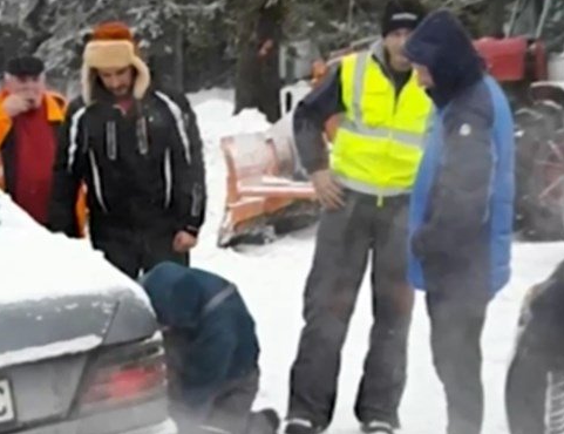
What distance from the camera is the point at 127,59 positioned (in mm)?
4178

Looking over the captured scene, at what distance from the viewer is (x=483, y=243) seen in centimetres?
361

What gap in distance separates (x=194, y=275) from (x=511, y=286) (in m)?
3.68

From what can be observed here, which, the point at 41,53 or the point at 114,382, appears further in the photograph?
the point at 41,53

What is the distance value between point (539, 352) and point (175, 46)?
590 inches

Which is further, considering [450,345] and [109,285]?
[450,345]

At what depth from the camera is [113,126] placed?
425 centimetres

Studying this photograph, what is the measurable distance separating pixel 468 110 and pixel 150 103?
135 centimetres

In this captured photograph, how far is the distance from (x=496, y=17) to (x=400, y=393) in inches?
439

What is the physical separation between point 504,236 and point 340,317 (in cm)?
89

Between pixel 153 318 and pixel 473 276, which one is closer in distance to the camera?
pixel 153 318

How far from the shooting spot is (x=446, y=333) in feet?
12.2

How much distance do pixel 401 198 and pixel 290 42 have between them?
12720 mm

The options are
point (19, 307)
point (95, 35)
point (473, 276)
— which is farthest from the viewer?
point (95, 35)

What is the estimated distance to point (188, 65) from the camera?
21.1 m

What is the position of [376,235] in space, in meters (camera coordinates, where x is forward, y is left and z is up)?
(4.24, -0.35, -0.07)

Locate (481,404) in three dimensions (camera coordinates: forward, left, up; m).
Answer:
(3.74, -0.65, -0.61)

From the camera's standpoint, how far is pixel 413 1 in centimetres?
410

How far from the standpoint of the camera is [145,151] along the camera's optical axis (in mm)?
4279

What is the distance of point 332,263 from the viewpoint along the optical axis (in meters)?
4.29

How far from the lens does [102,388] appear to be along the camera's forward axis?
2691mm

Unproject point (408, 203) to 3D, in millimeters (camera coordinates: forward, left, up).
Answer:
(4202, -467, 50)

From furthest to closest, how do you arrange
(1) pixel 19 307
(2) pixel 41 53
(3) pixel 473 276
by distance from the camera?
(2) pixel 41 53
(3) pixel 473 276
(1) pixel 19 307
